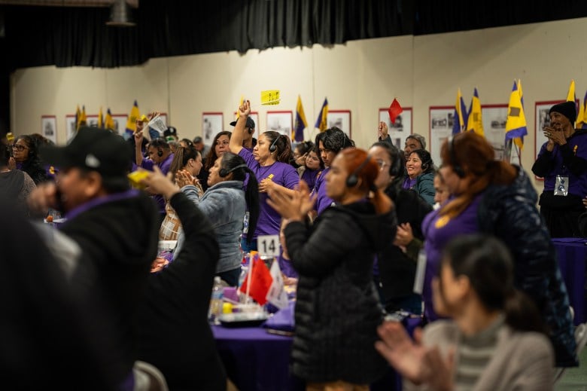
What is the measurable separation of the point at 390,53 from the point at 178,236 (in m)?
5.73

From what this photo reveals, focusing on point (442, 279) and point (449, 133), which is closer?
point (442, 279)

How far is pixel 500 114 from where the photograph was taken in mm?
9062

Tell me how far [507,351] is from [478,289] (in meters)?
0.20

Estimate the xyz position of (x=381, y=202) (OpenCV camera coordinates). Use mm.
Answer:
(368, 28, 3029)

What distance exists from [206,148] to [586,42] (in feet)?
20.2

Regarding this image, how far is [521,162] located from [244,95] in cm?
476

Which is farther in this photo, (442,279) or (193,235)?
(193,235)

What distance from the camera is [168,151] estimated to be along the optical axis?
25.1ft

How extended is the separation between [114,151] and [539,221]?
1673 millimetres

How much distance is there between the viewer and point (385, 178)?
12.4 ft

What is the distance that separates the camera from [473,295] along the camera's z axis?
2.15 metres

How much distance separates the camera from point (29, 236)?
48.6 inches

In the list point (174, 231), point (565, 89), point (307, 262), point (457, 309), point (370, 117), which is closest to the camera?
point (457, 309)

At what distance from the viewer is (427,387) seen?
7.30ft

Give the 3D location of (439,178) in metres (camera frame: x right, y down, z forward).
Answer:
(0.71, -0.08, 3.53)

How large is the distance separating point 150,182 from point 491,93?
6939mm

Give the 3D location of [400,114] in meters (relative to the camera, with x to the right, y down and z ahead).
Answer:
(1.45, -1.09, 9.87)

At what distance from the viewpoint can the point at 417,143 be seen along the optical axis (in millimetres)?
7285

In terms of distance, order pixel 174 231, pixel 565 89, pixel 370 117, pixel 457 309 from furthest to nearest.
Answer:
pixel 370 117 > pixel 565 89 > pixel 174 231 > pixel 457 309

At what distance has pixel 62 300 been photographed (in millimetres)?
1210

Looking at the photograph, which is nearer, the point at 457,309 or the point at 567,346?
the point at 457,309

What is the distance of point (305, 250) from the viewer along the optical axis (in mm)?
2871
